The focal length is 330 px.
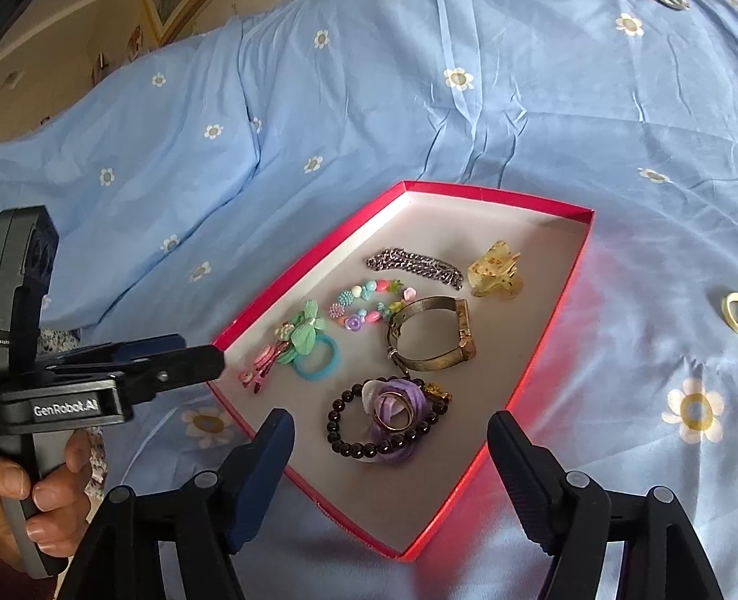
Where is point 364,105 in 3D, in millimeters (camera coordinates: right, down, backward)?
(-13, -363, -535)

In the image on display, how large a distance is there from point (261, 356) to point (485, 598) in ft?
0.657

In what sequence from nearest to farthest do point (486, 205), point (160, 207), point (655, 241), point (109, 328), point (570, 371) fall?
point (570, 371), point (655, 241), point (486, 205), point (109, 328), point (160, 207)

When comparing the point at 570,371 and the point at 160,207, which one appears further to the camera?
the point at 160,207

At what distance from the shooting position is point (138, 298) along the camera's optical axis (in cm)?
50.5

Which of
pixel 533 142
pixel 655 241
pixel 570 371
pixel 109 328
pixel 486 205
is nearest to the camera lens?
pixel 570 371

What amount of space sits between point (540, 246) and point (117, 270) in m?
0.735

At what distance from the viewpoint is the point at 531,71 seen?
0.369 metres

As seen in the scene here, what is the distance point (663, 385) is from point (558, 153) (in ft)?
1.119

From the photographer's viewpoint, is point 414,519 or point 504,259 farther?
point 504,259

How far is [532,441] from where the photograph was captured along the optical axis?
0.134 meters

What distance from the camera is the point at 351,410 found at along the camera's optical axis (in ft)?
0.618

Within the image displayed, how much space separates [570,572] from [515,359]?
0.493ft

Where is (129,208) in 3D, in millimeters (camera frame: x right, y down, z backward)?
(-541, -217, -575)

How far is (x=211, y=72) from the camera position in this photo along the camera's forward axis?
673 millimetres

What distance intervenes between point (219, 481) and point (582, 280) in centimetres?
24.9

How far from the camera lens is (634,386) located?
132 mm

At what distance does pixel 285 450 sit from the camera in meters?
0.096

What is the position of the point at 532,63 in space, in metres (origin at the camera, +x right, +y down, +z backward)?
(0.242, -0.374, -0.362)

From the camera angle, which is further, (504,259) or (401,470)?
(504,259)

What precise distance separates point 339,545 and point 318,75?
748 millimetres

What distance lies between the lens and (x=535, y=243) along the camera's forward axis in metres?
0.250

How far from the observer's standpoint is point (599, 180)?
278 mm
